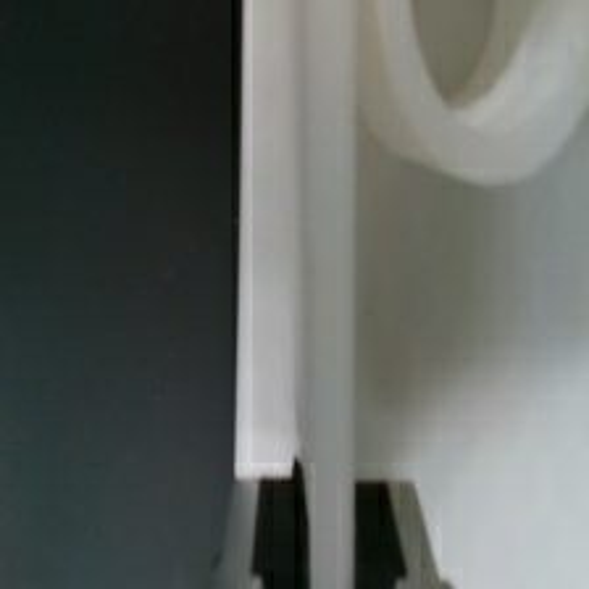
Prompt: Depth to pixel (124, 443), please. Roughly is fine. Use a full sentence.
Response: In this image, the depth of pixel (124, 443) is roughly 13 cm.

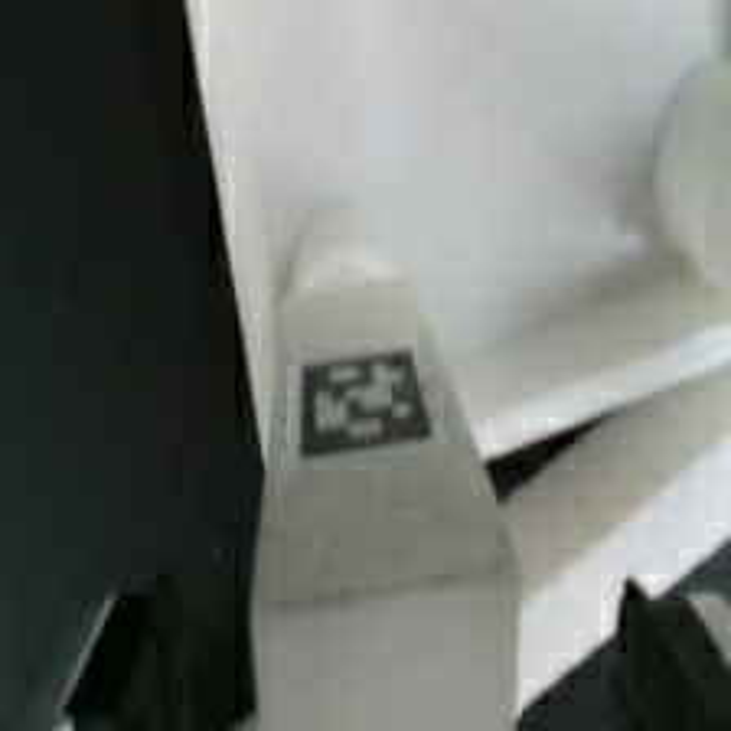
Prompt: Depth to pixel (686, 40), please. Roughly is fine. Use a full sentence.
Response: In this image, the depth of pixel (686, 40) is roughly 15 cm.

